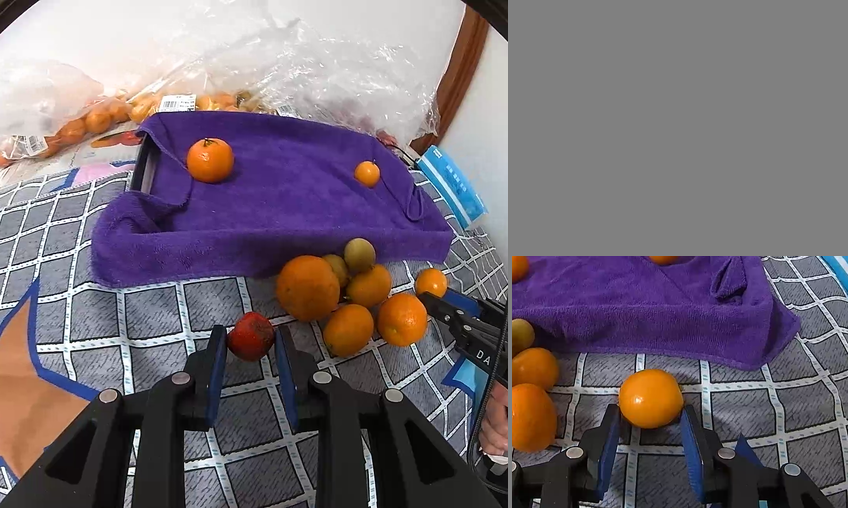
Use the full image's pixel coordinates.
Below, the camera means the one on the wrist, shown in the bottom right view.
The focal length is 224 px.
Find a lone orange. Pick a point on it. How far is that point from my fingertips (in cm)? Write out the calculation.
Where the fingertips would meet: pixel (652, 416), depth: about 12.9 cm
Lone orange: pixel (651, 398), depth: about 10.4 cm
Forward = object depth - fingertip depth = 10.4 - 12.9 = -2.5 cm
Right of the fingertips: about -0.1 cm
Down from the fingertips: about -1.6 cm
Straight-line distance = sqrt(forward^2 + right^2 + down^2) = sqrt((-2.5)^2 + (-0.1)^2 + (-1.6)^2) = 3.0 cm
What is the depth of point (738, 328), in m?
0.122
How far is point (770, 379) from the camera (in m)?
0.127
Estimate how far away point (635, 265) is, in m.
0.210
